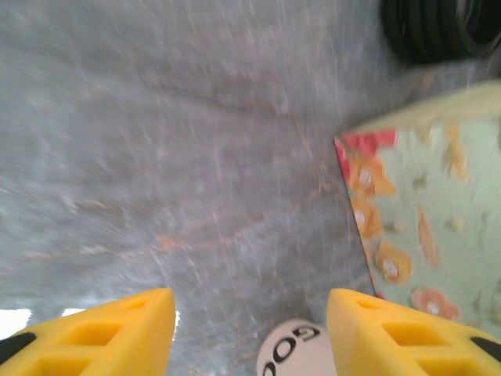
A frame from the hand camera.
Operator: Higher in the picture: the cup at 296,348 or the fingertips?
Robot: the fingertips
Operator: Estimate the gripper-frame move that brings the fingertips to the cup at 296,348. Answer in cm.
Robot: right by 3.1 centimeters, then down by 11.2 centimeters, then forward by 6.8 centimeters
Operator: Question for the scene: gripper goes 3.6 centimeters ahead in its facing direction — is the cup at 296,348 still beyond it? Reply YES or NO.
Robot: YES
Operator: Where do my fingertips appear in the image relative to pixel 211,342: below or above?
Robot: above
